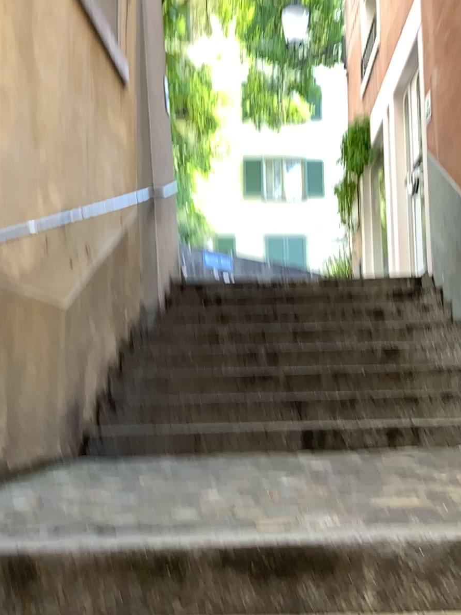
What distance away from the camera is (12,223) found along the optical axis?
3461mm

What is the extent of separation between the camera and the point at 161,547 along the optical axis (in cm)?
171

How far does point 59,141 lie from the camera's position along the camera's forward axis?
171 inches

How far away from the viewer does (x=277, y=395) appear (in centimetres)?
482

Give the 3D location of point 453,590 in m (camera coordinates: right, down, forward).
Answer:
(0.45, 0.57, 1.65)

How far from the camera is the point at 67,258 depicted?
429 cm

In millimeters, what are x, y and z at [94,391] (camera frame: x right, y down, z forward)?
(-771, 477, 4786)

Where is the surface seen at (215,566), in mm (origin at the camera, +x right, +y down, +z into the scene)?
(-31, 533, 1704)

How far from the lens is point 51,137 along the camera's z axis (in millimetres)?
4186

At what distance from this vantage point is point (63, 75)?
4.47 m

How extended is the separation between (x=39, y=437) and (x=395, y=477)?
1.67m

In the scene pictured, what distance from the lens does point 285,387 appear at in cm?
493

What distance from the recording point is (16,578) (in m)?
1.72
